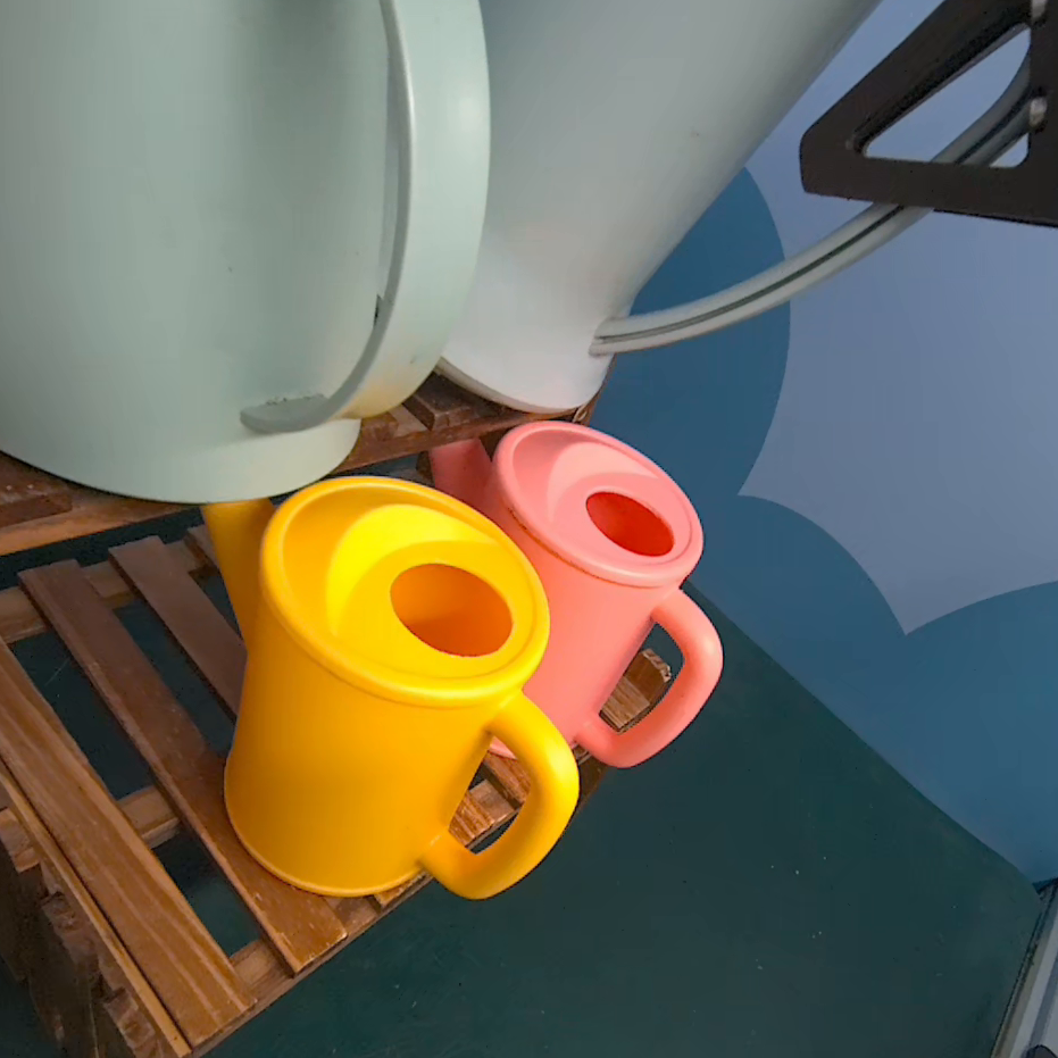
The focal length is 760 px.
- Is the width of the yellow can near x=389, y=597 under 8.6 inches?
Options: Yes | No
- Yes
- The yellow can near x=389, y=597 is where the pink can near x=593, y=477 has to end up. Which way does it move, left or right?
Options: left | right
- left
